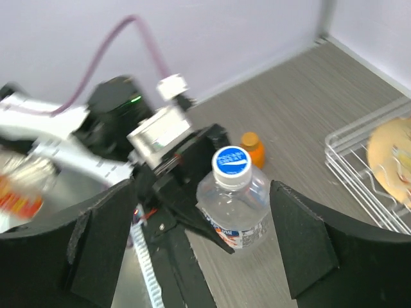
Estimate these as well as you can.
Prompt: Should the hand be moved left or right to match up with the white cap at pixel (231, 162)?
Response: right

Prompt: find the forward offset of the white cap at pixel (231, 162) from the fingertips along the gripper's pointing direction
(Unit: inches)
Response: 1.4

